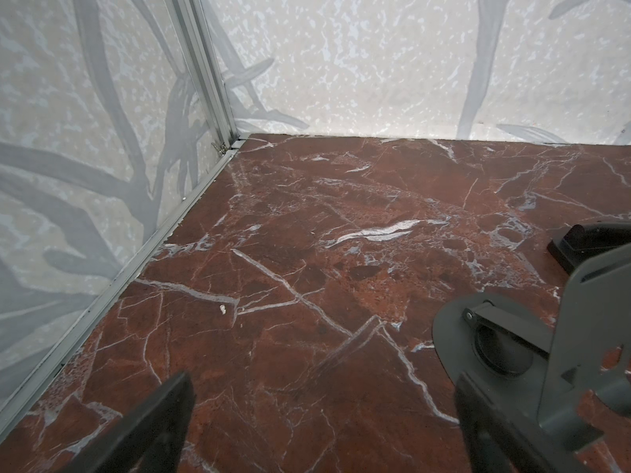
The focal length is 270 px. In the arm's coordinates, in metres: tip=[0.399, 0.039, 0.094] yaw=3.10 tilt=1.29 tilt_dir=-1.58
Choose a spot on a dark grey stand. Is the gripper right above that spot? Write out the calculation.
Dark grey stand: pixel (492, 340)
Going straight down, the gripper lands at: (334, 448)
Offset right in the image ≈ 0.111 m
Offset up in the image ≈ 0.054 m
Image right, in the arm's axes = (cos(yaw), sin(yaw)) = (cos(3.10), sin(3.10)) = (-0.999, 0.042)
Image up, in the arm's axes = (-sin(yaw), cos(yaw)) = (-0.042, -0.999)
Move = offset right × image right + offset up × image up = 0.111 × (-0.999, 0.042) + 0.054 × (-0.042, -0.999) = (-0.113, -0.049) m
Goal = tip + move = (0.399, 0.039) + (-0.113, -0.049) = (0.286, -0.010) m
Length of the move = √((-0.113)² + (-0.049)²) = 0.123 m
Lined up (within 0.02 m)? 0.123 ≥ 0.02, so no
